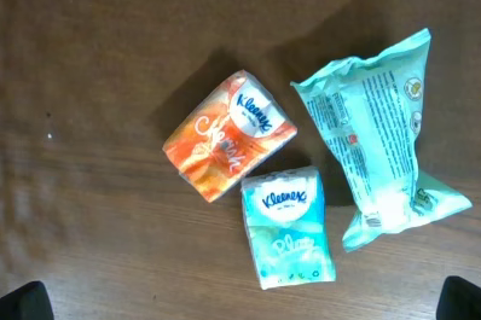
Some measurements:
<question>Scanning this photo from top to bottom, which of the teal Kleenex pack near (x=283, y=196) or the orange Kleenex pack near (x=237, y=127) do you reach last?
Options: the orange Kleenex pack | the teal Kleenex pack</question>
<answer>the teal Kleenex pack</answer>
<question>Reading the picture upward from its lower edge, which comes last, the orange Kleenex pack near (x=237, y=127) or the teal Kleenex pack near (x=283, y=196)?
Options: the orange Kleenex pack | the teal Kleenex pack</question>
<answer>the orange Kleenex pack</answer>
